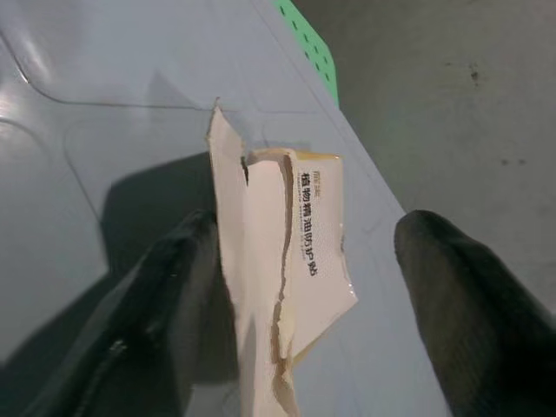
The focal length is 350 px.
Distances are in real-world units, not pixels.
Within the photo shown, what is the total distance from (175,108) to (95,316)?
0.09m

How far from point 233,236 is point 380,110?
31.48 inches

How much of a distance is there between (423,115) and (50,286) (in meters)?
0.84

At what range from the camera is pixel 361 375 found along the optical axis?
25.7cm

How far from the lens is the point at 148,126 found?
125 mm

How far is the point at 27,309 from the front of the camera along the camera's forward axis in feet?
0.27

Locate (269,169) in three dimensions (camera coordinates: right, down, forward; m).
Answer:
(-0.003, -0.014, 0.157)

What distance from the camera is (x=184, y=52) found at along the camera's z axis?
14.9 cm

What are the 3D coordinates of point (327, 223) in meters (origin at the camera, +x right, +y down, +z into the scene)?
(0.028, 0.012, 0.196)

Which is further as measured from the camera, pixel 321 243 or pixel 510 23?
pixel 510 23

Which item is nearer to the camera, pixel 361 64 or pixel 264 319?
pixel 264 319

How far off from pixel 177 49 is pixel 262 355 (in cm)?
12.5

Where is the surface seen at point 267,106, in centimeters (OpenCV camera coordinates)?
(-0.6, -5.5, 20.3)

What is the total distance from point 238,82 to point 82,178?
104 mm

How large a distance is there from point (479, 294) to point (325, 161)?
5.09 inches

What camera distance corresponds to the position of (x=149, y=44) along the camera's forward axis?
13.3cm

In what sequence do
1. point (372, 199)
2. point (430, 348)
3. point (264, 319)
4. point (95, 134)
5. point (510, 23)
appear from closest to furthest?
point (430, 348) < point (95, 134) < point (264, 319) < point (372, 199) < point (510, 23)

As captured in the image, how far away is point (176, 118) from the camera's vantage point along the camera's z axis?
13.7 centimetres

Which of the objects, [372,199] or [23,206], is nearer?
[23,206]

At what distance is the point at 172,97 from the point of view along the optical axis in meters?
0.14

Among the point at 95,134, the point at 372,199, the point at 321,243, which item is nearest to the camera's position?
the point at 95,134

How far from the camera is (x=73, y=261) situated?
0.303 feet

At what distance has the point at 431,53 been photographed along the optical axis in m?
0.83
